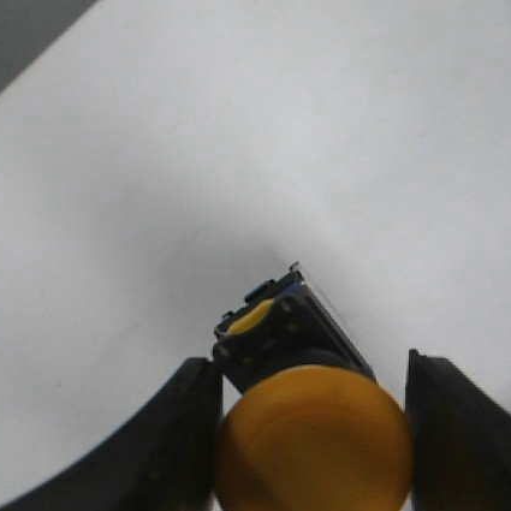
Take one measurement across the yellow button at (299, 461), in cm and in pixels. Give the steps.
Real span ≈ 3.5 cm
Opposite edges: (215, 461), (411, 461)
Span in pixels = 411 − 215 = 196 px
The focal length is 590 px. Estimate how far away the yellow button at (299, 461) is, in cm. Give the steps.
Depth = focal length × real span / span in pixels = 590 × 3.5 / 196 = 10.5 cm
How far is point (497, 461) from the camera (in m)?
0.080
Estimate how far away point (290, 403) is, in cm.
10.3
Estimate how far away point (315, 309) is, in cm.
13.9
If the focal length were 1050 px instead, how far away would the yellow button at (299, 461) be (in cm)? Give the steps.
Depth = focal length × real span / span in pixels = 1050 × 3.5 / 196 = 18.8 cm
